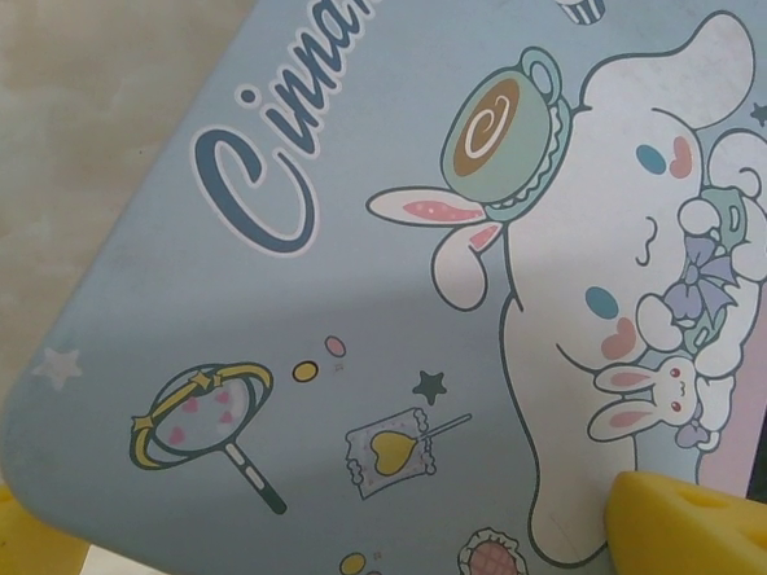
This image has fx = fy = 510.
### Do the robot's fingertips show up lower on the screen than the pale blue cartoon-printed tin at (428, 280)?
Yes.

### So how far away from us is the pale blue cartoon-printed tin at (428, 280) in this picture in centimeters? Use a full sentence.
In this image, the depth of the pale blue cartoon-printed tin is roughly 8.8cm.

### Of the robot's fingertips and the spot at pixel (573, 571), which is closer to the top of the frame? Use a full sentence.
The robot's fingertips are nearer the top of the frame than the spot at pixel (573, 571).

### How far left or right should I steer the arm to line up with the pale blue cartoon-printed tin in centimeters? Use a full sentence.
The lateral shift required before the jaws line up with the pale blue cartoon-printed tin is 1.4cm to the right.

